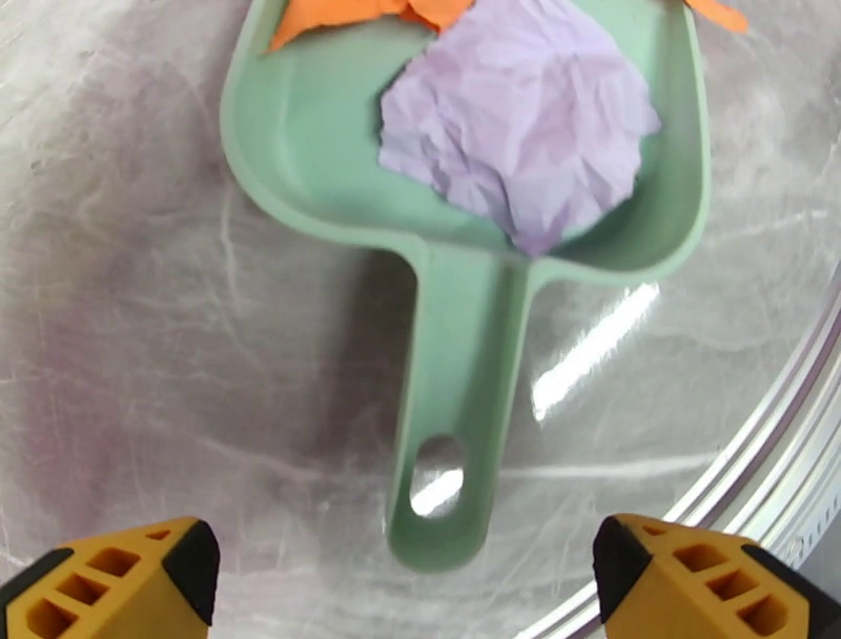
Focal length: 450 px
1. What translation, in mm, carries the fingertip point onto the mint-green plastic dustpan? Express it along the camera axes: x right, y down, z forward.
(-37, -119, 33)
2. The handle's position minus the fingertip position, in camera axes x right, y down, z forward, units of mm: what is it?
(13, -56, 14)
